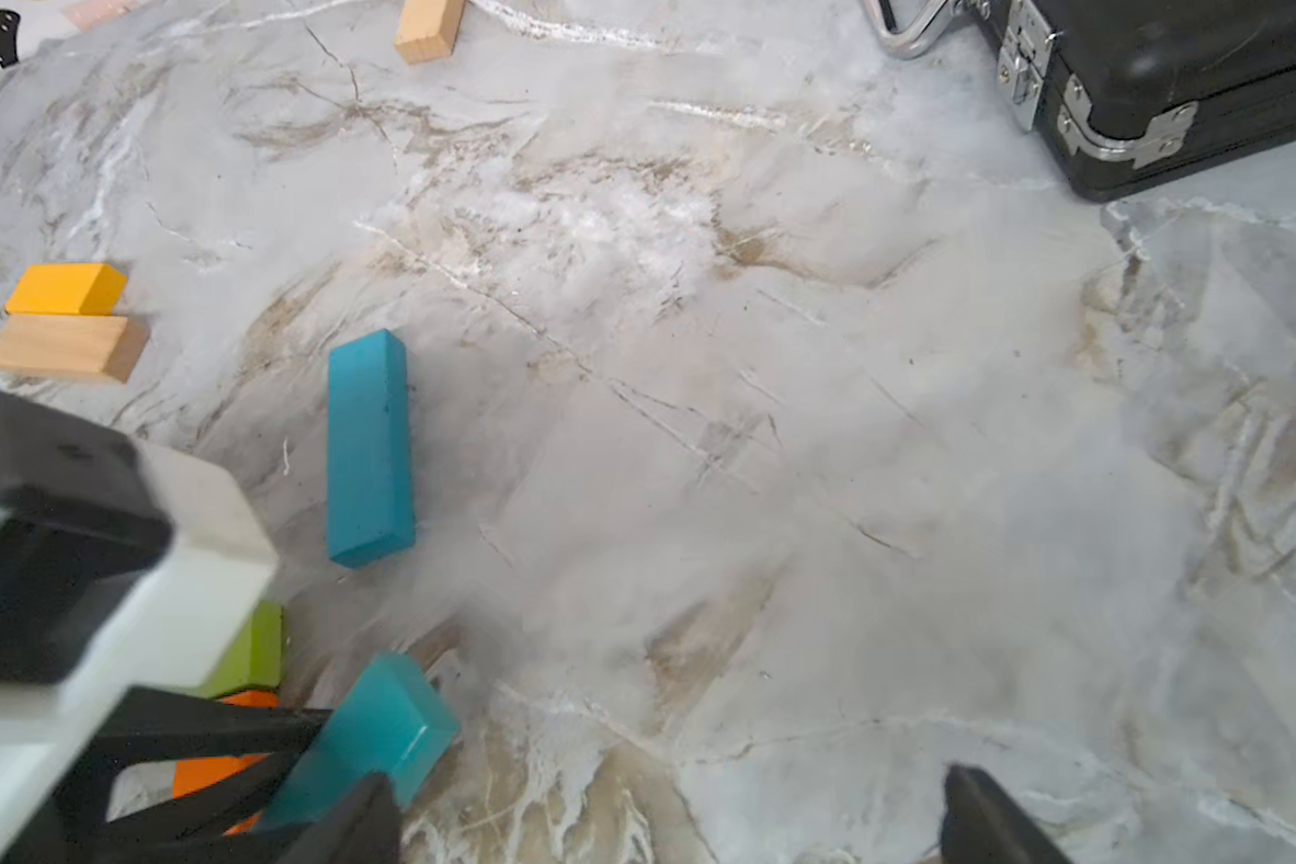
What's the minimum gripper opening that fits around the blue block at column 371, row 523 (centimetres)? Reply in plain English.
3.4 cm
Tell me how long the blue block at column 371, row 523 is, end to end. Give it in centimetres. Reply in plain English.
Best guess, 9.1 cm.
